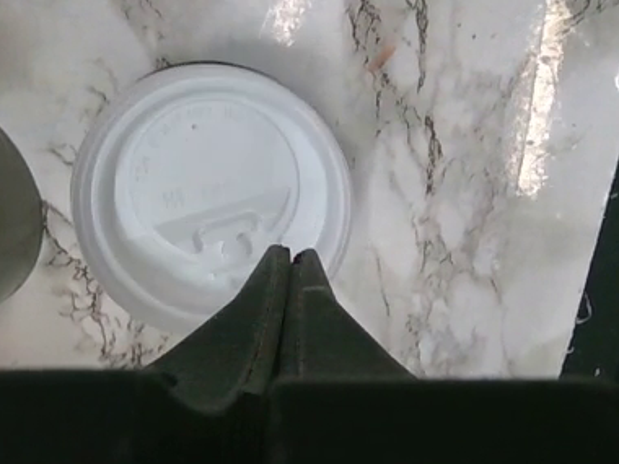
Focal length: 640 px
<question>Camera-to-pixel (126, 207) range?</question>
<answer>approximately 223 millimeters</answer>
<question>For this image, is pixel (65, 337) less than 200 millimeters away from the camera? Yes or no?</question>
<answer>no</answer>
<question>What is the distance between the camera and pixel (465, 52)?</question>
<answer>approximately 221 millimeters</answer>
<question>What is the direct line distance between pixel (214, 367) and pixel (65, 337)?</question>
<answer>approximately 234 millimeters</answer>
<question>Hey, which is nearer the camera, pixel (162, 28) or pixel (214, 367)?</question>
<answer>pixel (214, 367)</answer>
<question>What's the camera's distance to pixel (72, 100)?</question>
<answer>approximately 246 millimeters</answer>
